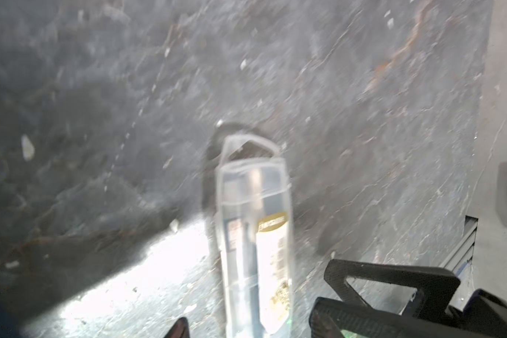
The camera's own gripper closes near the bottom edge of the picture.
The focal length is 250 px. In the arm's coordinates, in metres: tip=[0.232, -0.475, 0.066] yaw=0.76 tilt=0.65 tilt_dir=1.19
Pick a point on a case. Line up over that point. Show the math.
Case: pixel (254, 257)
Spot straight below the gripper: (197, 276)
Gap right in the image ≈ 0.030 m
Gap up in the image ≈ 0.006 m
Image right, in the arm's axes = (cos(yaw), sin(yaw)) = (cos(0.76), sin(0.76)) = (0.725, 0.689)
Image up, in the arm's axes = (-sin(yaw), cos(yaw)) = (-0.689, 0.725)
Move = gap right * image right + gap up * image up = 0.030 * (0.725, 0.689) + 0.006 * (-0.689, 0.725) = (0.018, 0.025) m
Target = tip + move = (0.232, -0.475) + (0.018, 0.025) = (0.250, -0.450) m
Distance to move = sqrt(0.018^2 + 0.025^2) = 0.031 m
Already lined up (within 0.02 m)? 0.031 >= 0.02, so no
